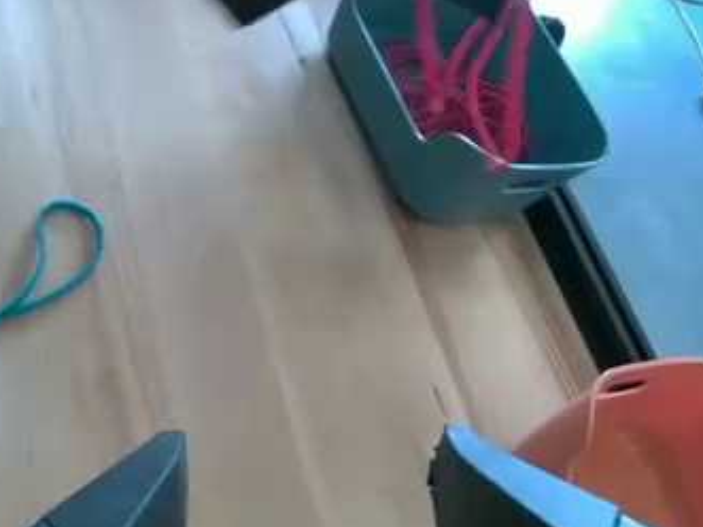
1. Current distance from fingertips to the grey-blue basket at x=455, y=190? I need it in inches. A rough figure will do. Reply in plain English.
About 10 inches from the grey-blue basket at x=455, y=190.
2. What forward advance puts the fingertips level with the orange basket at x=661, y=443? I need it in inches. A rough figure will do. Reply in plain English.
It's 7 inches.
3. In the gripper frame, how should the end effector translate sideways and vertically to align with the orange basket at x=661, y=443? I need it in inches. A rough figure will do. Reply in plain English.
Go 7 inches right and 4 inches down.
